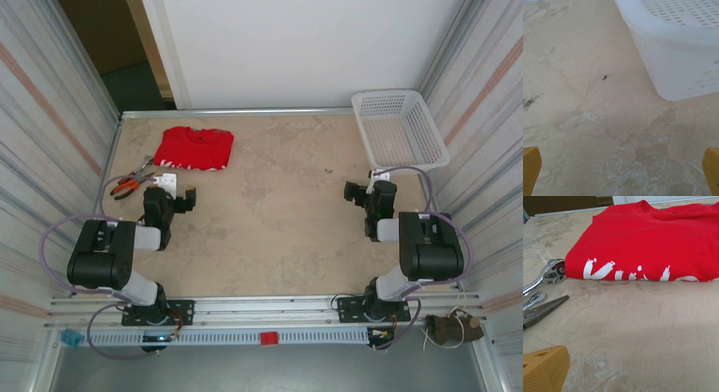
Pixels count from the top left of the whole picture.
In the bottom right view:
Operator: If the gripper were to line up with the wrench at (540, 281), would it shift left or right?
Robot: Left.
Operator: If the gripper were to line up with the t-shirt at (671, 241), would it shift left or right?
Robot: Right.
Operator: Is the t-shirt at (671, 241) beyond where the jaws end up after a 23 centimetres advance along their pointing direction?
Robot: No.
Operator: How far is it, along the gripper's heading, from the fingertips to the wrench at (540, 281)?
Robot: 12.2 centimetres.
